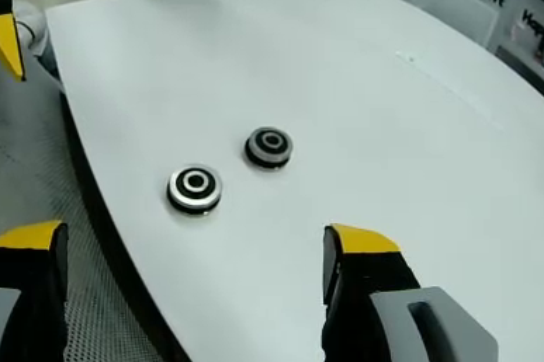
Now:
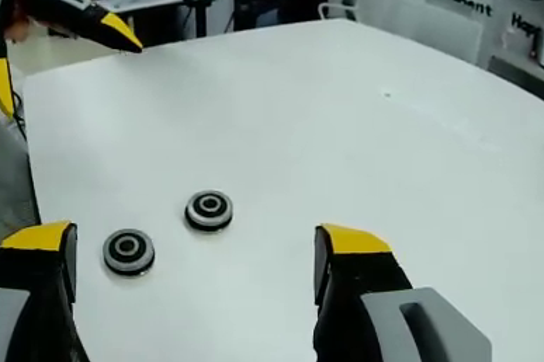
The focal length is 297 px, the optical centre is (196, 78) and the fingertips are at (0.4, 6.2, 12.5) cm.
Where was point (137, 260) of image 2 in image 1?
[203, 197]
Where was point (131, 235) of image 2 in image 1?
[196, 170]
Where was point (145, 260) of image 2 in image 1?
[211, 199]
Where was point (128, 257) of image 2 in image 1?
[194, 193]
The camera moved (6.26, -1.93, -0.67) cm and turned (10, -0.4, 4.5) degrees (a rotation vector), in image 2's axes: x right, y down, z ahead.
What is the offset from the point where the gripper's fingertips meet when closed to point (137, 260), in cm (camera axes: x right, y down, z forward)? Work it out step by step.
Same point in image 1: (203, 197)
Lens distortion: too large to triangulate
Depth ≈ 19.9 cm
Right of the camera ≈ -4.6 cm
Down from the camera ≈ 14.3 cm
Offset = (right, down, depth) − fingertips = (-4.6, 14.3, 19.9) − (0.4, 6.2, 12.5) = (-5.0, 8.1, 7.4) cm
Between the fingers? no
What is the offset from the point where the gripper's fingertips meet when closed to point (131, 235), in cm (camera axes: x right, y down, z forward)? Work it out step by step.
Same point in image 1: (196, 170)
Lens distortion: too large to triangulate
Depth ≈ 22.1 cm
Right of the camera ≈ -5.4 cm
Down from the camera ≈ 13.1 cm
Offset = (right, down, depth) − fingertips = (-5.4, 13.1, 22.1) − (0.4, 6.2, 12.5) = (-5.8, 6.9, 9.6) cm
Between the fingers? no
